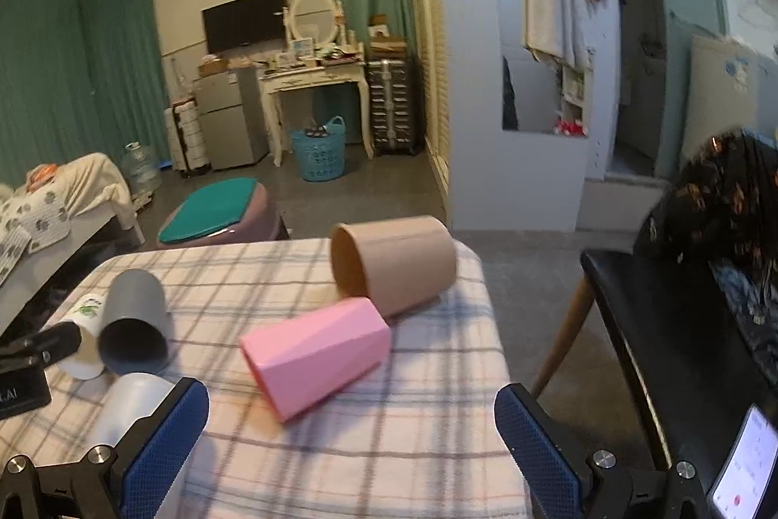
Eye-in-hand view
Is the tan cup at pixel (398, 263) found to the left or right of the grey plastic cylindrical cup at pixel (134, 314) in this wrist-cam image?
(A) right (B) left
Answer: (A)
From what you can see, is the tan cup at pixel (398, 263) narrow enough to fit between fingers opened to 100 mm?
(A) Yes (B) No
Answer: (A)
